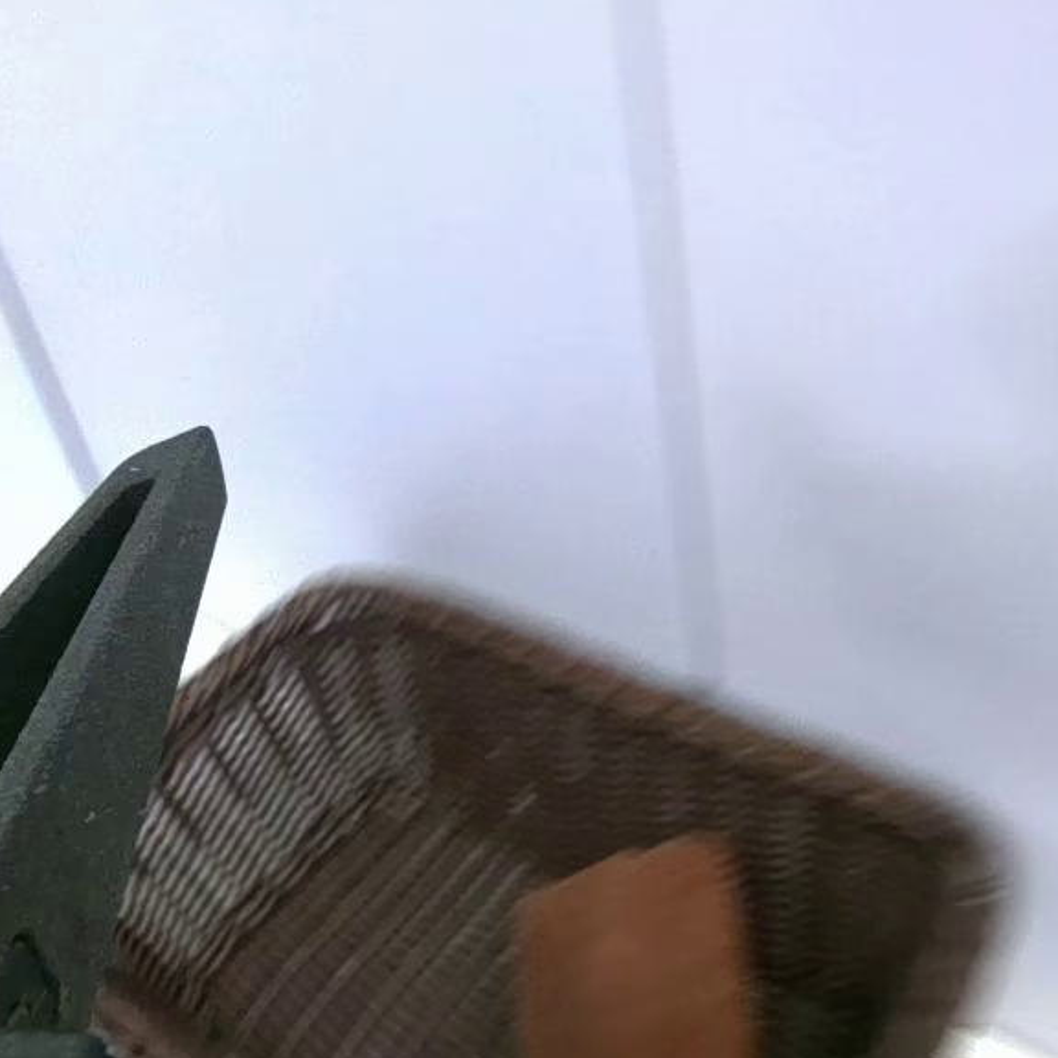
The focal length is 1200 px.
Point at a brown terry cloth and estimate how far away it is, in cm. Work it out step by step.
Location: (638, 1001)
Opposite edges: (519, 997), (751, 990)
Span in pixels = sqrt((751 - 519)^2 + (997 - 990)^2) = 232 px
True span ≈ 7.3 cm
Distance from the camera = focal length * true span / span in pixels = 1200 * 7.3 / 232 = 37.8 cm
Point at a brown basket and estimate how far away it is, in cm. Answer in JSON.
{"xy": [425, 763], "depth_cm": 51.8}
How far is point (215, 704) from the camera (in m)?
0.475
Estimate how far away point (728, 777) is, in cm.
39.9
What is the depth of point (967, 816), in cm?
35.6
